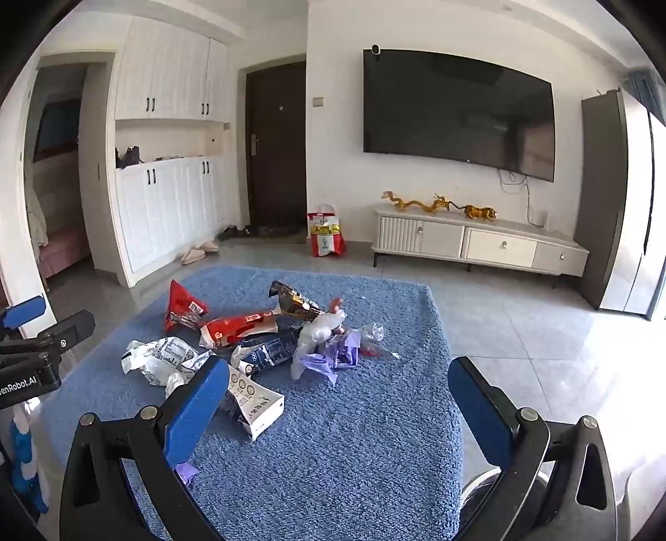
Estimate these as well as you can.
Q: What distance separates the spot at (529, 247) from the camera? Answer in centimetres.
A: Around 147.0cm
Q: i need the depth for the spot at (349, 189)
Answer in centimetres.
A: Around 193.0cm
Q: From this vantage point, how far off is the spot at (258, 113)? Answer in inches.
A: Around 93.8in
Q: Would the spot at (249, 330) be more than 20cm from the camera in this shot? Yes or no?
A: Yes
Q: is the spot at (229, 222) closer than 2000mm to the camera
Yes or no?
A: No
